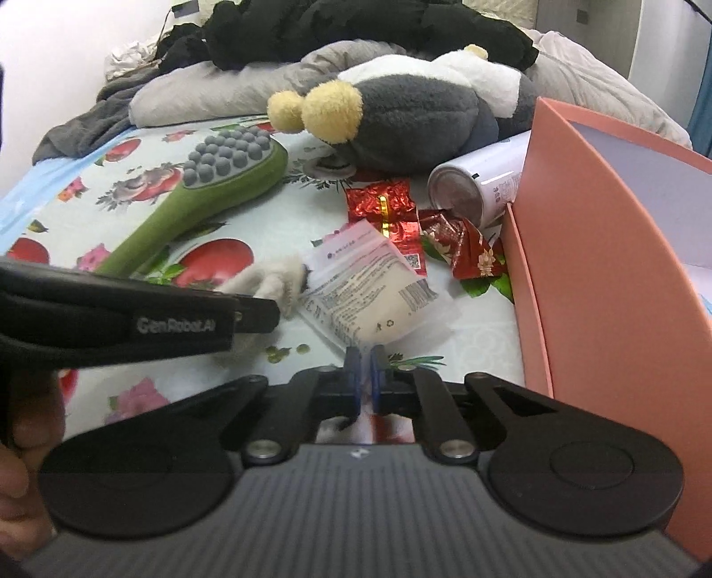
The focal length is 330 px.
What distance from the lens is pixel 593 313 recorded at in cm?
10.9

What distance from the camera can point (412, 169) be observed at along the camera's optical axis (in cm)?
27.4

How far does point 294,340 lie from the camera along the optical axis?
0.19 meters

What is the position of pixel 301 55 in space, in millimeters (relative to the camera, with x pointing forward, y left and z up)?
(471, 103, 382)

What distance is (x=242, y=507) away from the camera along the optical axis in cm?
4.4

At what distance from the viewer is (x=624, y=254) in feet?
0.30

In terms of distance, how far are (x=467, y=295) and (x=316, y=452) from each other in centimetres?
17.9

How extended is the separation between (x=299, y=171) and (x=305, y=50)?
308mm

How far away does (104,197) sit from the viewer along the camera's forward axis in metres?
0.32

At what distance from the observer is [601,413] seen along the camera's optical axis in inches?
3.53

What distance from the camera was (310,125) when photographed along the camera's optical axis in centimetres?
23.3

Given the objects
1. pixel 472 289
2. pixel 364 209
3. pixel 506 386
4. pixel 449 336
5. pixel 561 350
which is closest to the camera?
pixel 506 386

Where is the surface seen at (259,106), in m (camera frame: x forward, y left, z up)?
(0.445, 0.158, 0.263)

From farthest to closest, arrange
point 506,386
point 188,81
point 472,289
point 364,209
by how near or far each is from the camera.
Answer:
point 188,81 → point 364,209 → point 472,289 → point 506,386

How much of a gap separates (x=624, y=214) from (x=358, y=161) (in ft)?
0.80

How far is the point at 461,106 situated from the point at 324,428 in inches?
10.40

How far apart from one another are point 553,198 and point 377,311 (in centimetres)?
11.7

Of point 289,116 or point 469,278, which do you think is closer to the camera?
point 469,278

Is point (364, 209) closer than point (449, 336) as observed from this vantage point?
No

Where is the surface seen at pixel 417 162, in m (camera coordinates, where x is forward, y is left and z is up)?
(0.259, -0.046, 0.095)

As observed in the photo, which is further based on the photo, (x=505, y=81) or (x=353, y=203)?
(x=505, y=81)

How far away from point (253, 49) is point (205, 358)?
21.40 inches

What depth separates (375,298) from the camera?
0.18 m
